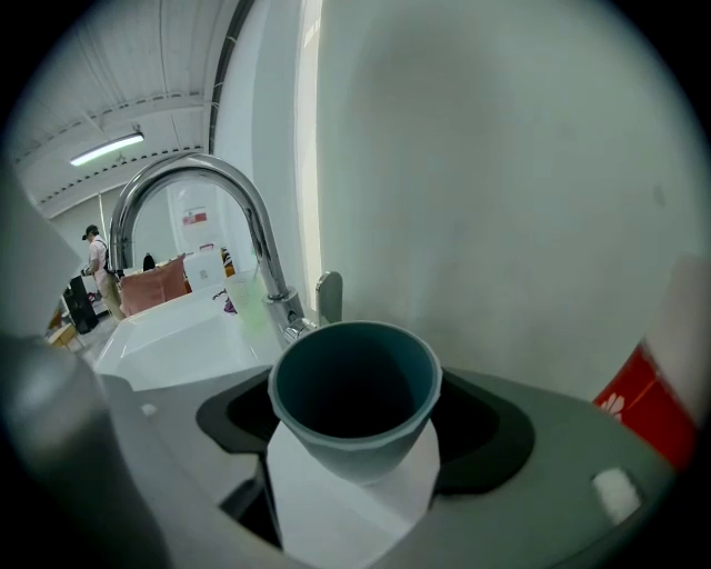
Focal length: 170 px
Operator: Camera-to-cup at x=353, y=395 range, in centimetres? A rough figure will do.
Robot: 10
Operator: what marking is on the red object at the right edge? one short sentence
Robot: It has a white, petal-like logo on it.
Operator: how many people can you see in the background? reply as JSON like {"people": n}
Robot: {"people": 1}
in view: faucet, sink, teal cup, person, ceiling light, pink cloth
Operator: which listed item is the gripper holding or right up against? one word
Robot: cup
